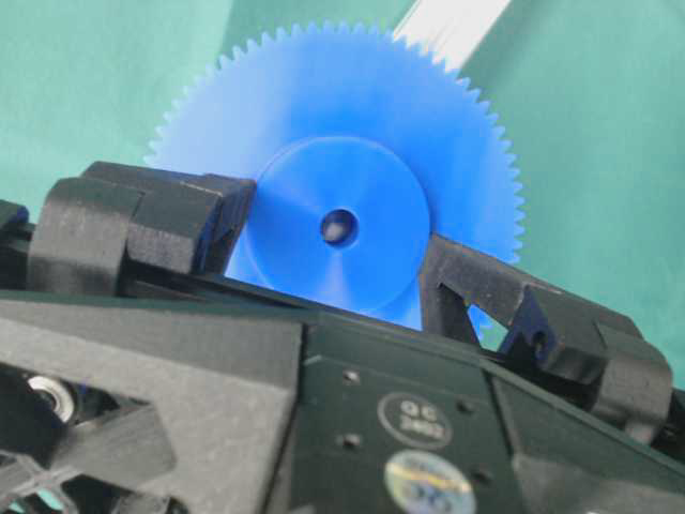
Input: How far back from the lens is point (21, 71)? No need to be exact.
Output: 0.29 m.
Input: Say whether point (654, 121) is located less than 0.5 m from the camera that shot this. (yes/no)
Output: Yes.
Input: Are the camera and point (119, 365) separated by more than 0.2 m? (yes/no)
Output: No.
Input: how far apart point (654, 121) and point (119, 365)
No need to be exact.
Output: 0.28 m.
